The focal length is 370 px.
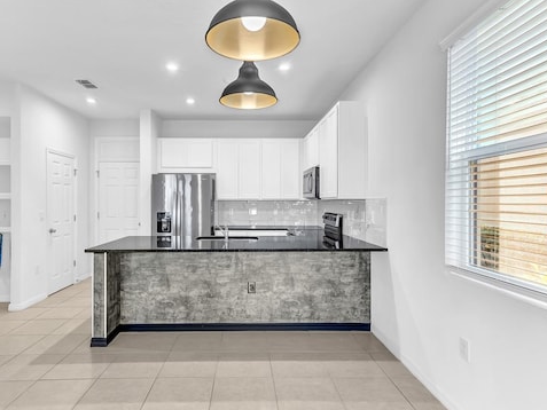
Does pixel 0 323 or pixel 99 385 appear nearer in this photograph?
pixel 99 385

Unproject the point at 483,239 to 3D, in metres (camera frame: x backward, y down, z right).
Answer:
(-2.05, 0.19, 1.12)

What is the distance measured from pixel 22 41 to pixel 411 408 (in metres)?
4.08

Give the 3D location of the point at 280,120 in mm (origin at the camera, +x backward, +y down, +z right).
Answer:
(-6055, -1390, 98)

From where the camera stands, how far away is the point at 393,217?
10.3 ft

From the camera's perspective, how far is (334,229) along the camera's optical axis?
433cm

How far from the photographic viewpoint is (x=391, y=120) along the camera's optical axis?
3132 mm

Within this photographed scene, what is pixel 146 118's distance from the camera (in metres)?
5.22

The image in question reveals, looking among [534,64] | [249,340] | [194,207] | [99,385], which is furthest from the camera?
[194,207]

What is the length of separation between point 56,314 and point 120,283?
1.17m

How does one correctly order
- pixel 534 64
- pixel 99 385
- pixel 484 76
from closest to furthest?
pixel 534 64
pixel 484 76
pixel 99 385

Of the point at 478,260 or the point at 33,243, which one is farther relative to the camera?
the point at 33,243

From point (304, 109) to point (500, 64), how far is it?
365 cm

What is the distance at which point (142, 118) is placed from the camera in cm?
523

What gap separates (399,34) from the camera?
3003mm

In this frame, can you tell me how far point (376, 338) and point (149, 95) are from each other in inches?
151

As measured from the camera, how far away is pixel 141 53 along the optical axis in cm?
330

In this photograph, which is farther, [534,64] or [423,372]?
[423,372]

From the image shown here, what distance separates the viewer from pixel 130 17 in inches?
105

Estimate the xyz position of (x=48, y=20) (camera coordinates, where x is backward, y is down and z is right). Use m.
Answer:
(-2.66, -1.41, -1.71)

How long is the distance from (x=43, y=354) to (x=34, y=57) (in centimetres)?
273

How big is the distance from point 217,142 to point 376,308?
11.1 feet

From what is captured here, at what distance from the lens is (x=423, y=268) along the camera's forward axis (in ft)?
8.60
